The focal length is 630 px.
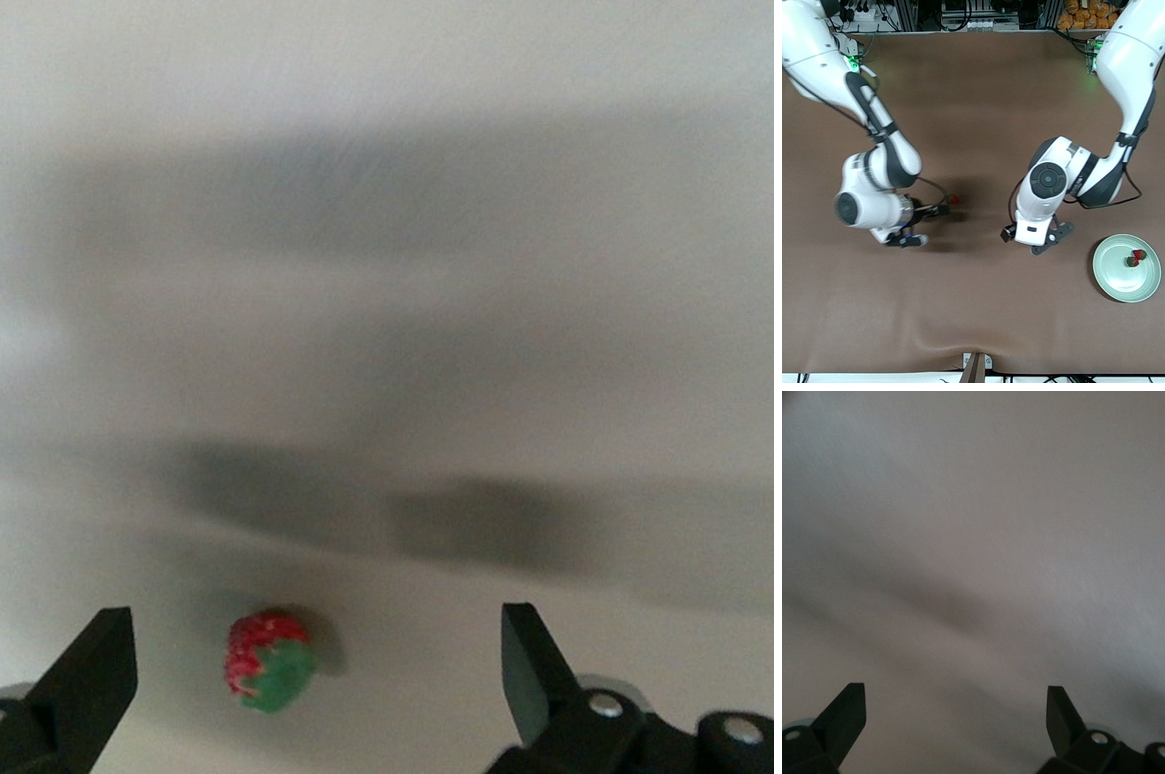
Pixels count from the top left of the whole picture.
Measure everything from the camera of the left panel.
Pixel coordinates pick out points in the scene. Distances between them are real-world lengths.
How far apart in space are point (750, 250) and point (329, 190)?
0.100m

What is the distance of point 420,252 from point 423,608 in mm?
116

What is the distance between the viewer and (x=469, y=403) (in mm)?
173

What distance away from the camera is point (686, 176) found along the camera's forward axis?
5.31 inches

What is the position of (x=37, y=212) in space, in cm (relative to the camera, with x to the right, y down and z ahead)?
(-11.9, -5.9, 20.6)

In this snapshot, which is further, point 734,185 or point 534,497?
point 534,497

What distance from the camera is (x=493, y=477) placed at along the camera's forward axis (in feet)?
0.586

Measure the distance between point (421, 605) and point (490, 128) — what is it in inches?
5.74

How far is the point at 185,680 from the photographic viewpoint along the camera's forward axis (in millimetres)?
272

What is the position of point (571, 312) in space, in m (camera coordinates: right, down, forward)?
(0.045, -0.018, 0.154)

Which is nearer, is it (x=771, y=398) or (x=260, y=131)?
(x=771, y=398)

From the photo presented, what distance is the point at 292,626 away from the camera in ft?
0.731

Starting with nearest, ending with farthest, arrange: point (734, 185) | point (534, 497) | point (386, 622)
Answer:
1. point (734, 185)
2. point (534, 497)
3. point (386, 622)

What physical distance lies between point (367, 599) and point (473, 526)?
0.171 ft

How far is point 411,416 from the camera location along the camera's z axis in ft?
0.595

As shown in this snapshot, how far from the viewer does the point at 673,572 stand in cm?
16.9

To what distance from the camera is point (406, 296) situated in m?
0.169
